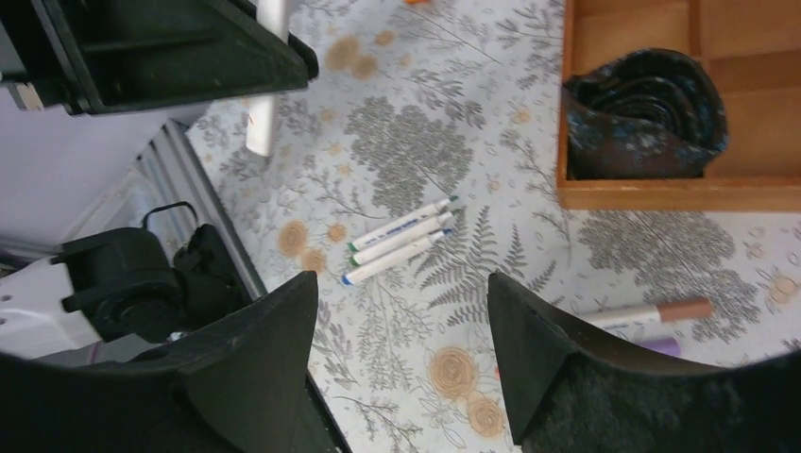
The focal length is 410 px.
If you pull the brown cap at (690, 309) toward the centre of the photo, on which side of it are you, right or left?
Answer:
left
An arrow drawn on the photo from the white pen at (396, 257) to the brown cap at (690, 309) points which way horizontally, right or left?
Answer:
right
